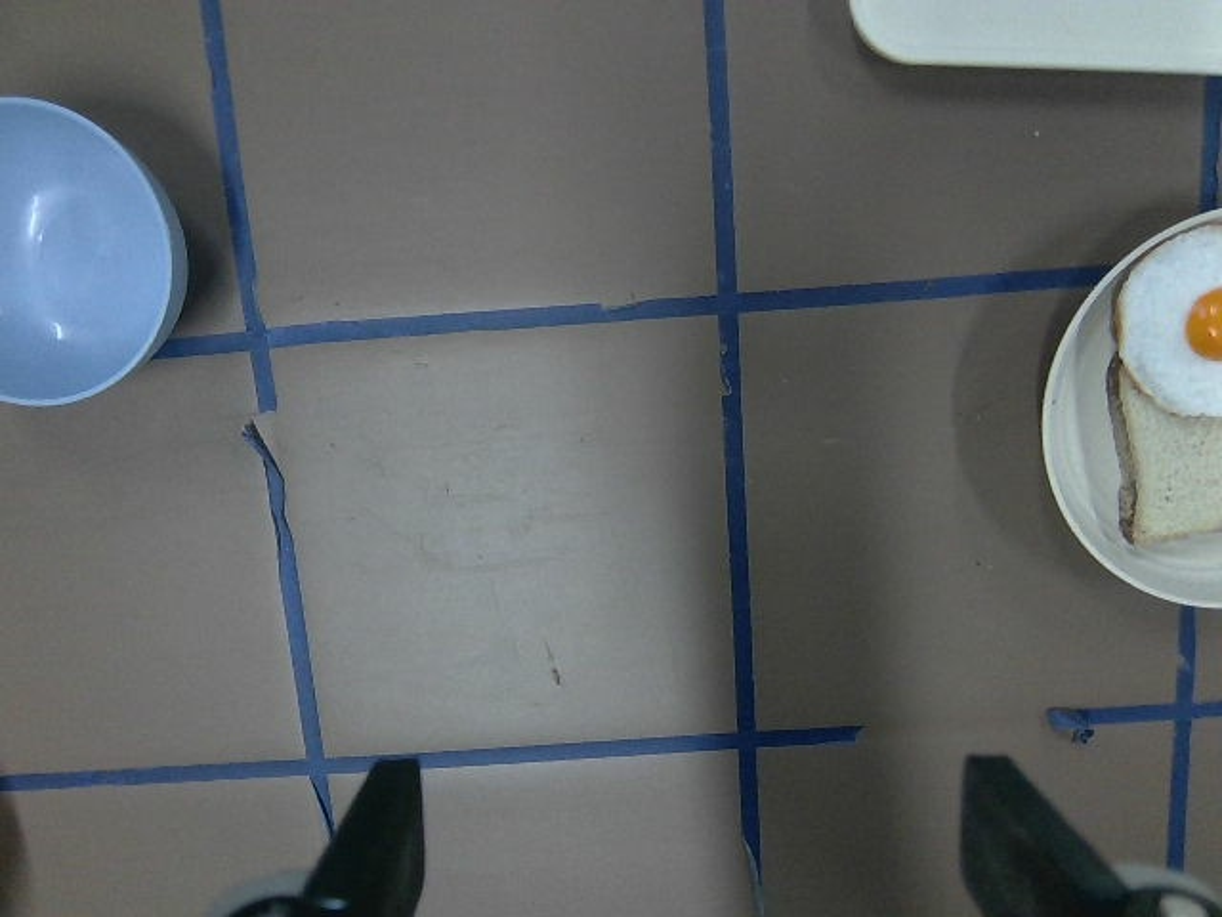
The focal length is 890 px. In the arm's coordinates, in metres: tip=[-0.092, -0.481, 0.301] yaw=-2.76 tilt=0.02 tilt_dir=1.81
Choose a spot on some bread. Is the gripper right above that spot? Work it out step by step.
Bread: at (1169, 449)
Going straight down, the gripper lands at: (645, 491)
Error right in the picture ≈ 0.260 m
Error up in the picture ≈ 0.021 m
Picture right, in the arm's axes = (cos(yaw), sin(yaw)) = (cos(-2.76), sin(-2.76)) = (-0.928, -0.372)
Picture up, in the arm's axes = (-sin(yaw), cos(yaw)) = (0.372, -0.928)
Move = error right × picture right + error up × picture up = 0.260 × (-0.928, -0.372) + 0.021 × (0.372, -0.928) = (-0.233, -0.116) m
New position = tip + move = (-0.092, -0.481) + (-0.233, -0.116) = (-0.325, -0.597) m
Length of the move = √((-0.233)² + (-0.116)²) = 0.260 m
Lined up (within 0.02 m)? 0.260 ≥ 0.02, so no
